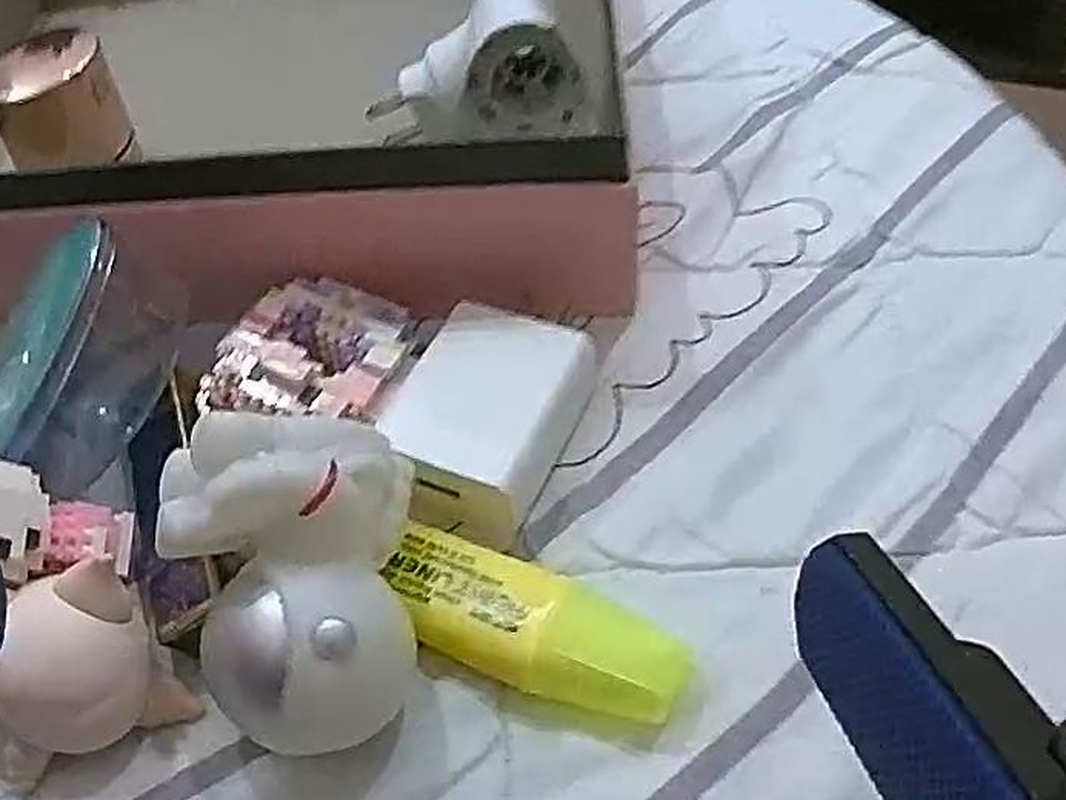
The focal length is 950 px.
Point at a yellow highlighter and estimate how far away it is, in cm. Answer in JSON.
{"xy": [545, 620], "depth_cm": 18.5}
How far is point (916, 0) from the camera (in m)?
1.01
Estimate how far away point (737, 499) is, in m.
0.21
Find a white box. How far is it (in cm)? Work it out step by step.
Pixel: (491, 397)
Endpoints: (405, 375), (559, 456)
Apparent span = √((559 - 405)² + (456 - 375)²) = 174 px
Actual span ≈ 4.2 cm
Depth = focal length × actual span / apparent span = 950 × 4.2 / 174 = 22.9 cm
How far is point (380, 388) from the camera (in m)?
0.23
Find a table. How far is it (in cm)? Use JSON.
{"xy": [799, 451], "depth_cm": 21.5}
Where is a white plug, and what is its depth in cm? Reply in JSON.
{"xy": [506, 66], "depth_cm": 28.7}
